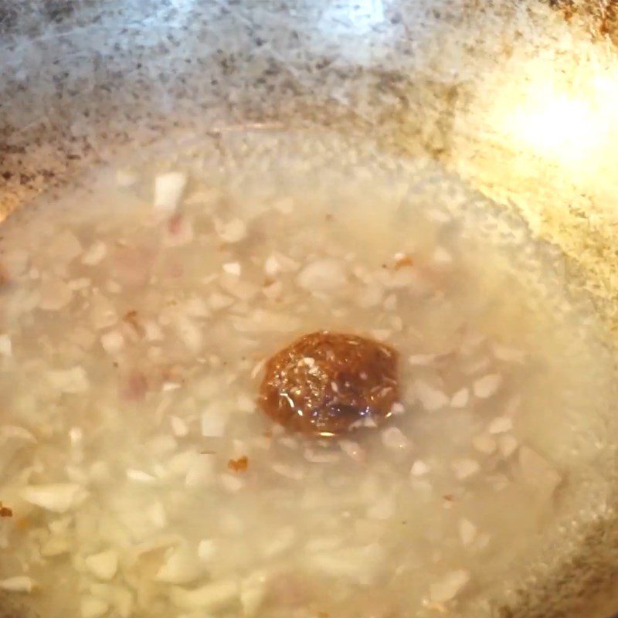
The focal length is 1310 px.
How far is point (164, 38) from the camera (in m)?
0.424
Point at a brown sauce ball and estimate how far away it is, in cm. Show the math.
Pixel: (331, 383)
Edge pixels: (259, 394), (395, 375)
Apparent size = sqrt((395 - 259)**2 + (394 - 375)**2) = 137 px
True size ~ 3.6 cm
Depth = focal length * true size / apparent size = 1310 * 3.6 / 137 = 34.4 cm
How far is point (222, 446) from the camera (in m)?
0.344
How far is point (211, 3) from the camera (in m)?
0.426
